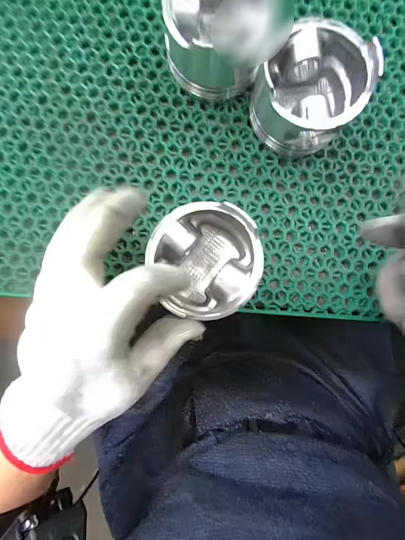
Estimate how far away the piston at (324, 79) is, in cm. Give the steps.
Edge pixels: (355, 31), (266, 145)
Real span ≈ 11.1 cm
Apparent span = √((355 - 266)² + (145 - 31)²) = 145 px
Focal length ≈ 270 px
Distance = focal length · real span / apparent span = 270 · 11.1 / 145 = 20.7 cm
